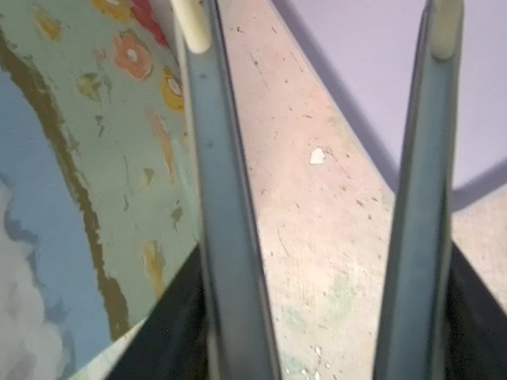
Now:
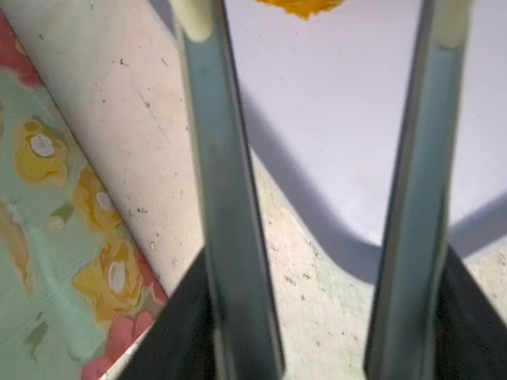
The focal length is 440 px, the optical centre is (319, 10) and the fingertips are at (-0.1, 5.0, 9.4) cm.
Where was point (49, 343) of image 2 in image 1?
[183, 222]
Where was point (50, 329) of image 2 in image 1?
[184, 213]
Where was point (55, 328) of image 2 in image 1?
[186, 213]
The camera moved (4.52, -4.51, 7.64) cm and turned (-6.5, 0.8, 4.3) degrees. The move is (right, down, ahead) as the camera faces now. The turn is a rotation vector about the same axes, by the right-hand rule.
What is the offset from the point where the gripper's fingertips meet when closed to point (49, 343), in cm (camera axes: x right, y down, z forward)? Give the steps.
Match in image 1: (183, 222)
Lens distortion: small
With the camera's turn undone = (183, 222) rotated by (6.5, -0.8, -4.3) degrees = (197, 173)
Disparity in y = 173 − 343 = -170 px
Pixels from centre = 173 − 10 = 163 px
Depth = (focal length × move down − pixels from centre × move ahead) ÷ disparity = (440 × (-4.51) − 163 × 7.64) ÷ (-170) = (-1984.4 − 1245.32) ÷ (-170) = -3229.72 ÷ (-170) = 19.0 cm
Right of the camera ≈ -11.7 cm
Down from the camera ≈ 13.5 cm
From the fingertips = (right, down, depth) − fingertips = (-11.7, 13.5, 19.0) − (-0.1, 5.0, 9.4) = (-11.6, 8.5, 9.6) cm
Between the fingers? no
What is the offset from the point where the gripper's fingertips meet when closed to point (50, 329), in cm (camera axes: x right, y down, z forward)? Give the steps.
Match in image 1: (184, 213)
Lens distortion: small
With the camera's turn undone = (184, 213) rotated by (6.5, -0.8, -4.3) degrees = (197, 165)
Disparity in y = 165 − 329 = -164 px
Pixels from centre = 165 − 10 = 155 px
Depth = (focal length × move down − pixels from centre × move ahead) ÷ disparity = (440 × (-4.51) − 155 × 7.64) ÷ (-164) = (-1984.4 − 1184.2) ÷ (-164) = -3168.6 ÷ (-164) = 19.3 cm
Right of the camera ≈ -11.9 cm
Down from the camera ≈ 13.1 cm
From the fingertips = (right, down, depth) − fingertips = (-11.9, 13.1, 19.3) − (-0.1, 5.0, 9.4) = (-11.8, 8.1, 9.9) cm
Between the fingers? no
